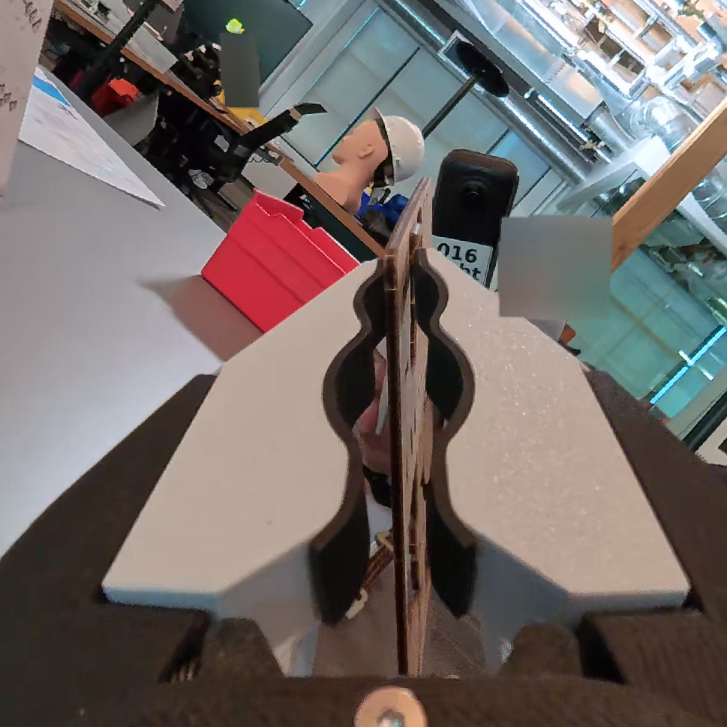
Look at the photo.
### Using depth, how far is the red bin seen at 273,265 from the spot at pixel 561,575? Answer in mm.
They're about 551 millimetres apart.

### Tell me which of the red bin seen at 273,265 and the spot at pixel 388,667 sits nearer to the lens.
The spot at pixel 388,667 is nearer the lens.

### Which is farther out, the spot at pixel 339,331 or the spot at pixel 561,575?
Looks like the spot at pixel 339,331.

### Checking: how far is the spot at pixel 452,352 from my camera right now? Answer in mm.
Somewhere near 99 millimetres.

